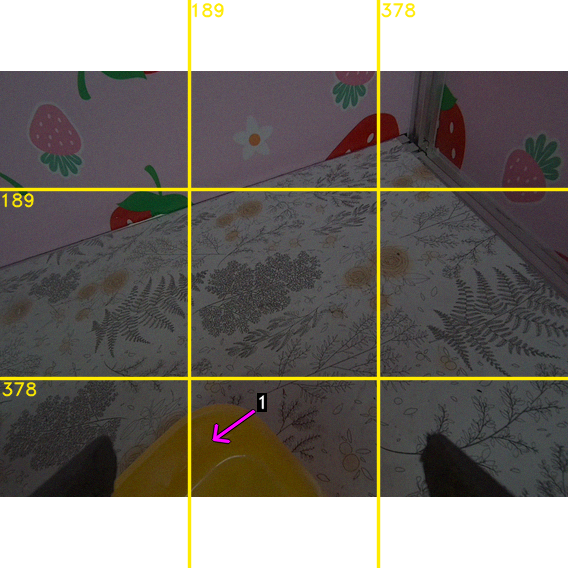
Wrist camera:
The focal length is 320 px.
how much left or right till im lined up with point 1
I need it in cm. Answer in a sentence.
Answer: I'd say 4.1 cm to the left.
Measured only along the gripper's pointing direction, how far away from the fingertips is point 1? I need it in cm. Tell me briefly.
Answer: Around 10.4 cm to go.
